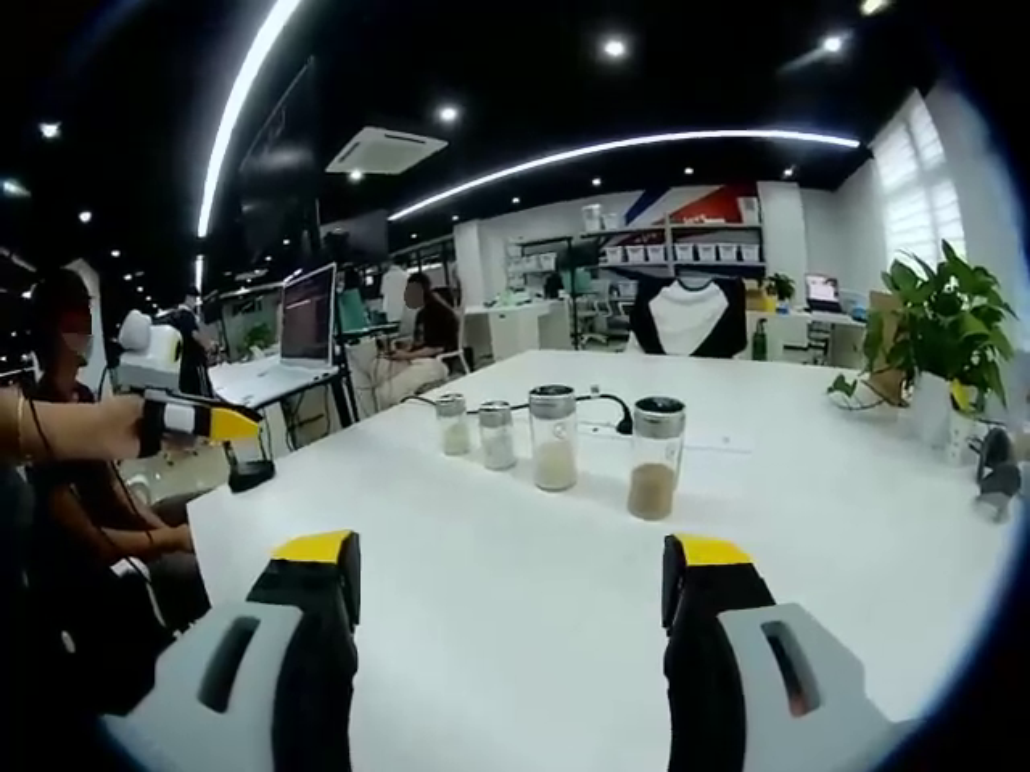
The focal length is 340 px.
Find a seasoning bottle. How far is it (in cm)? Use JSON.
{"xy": [552, 402], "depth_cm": 37.8}
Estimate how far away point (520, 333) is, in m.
3.675
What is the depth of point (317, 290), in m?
0.716
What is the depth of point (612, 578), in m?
0.256
